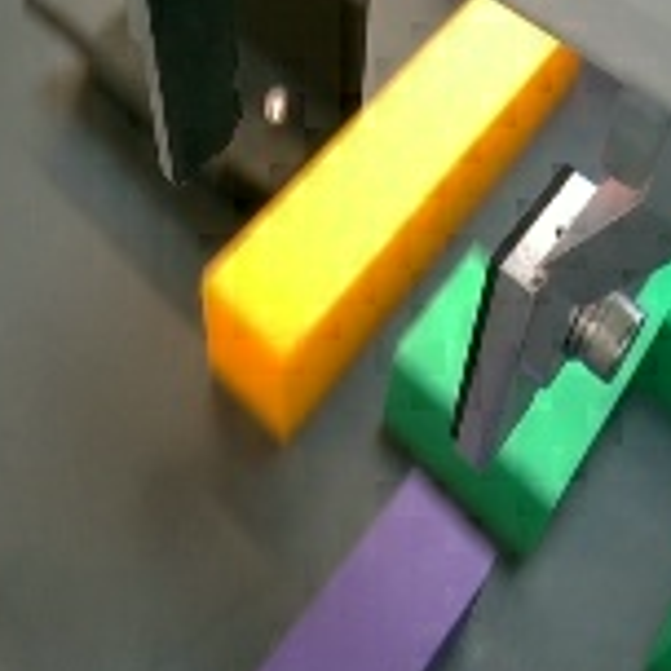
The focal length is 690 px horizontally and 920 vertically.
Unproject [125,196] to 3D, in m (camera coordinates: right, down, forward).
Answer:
(-0.089, -0.044, 0.292)

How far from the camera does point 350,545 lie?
0.734 ft

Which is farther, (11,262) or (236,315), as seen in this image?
(11,262)

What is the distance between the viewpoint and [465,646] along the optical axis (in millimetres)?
210

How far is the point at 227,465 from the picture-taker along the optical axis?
23.5 centimetres

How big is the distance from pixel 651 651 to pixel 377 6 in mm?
258

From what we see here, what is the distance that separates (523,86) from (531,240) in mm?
175

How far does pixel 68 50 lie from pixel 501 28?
0.663ft

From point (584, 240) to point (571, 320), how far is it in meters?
0.016

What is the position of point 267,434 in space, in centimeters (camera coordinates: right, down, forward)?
(-2.4, 2.6, 24.1)

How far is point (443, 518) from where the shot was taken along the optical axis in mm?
197

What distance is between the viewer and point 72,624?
206 millimetres

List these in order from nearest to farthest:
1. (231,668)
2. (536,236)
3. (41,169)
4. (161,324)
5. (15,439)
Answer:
(536,236) → (231,668) → (15,439) → (161,324) → (41,169)

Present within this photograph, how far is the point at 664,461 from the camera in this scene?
0.244 metres

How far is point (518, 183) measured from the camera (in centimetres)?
30.3

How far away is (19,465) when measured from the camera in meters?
0.231

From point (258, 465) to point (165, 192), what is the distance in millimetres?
109

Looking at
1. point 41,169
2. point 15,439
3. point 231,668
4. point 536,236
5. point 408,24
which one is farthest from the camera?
point 408,24

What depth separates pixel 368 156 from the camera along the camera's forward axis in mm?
253

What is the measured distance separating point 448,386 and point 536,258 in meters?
0.103

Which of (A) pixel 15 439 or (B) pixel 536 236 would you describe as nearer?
(B) pixel 536 236

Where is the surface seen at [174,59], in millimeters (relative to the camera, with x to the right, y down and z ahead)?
(-40, -52, 174)

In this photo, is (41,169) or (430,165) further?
(41,169)
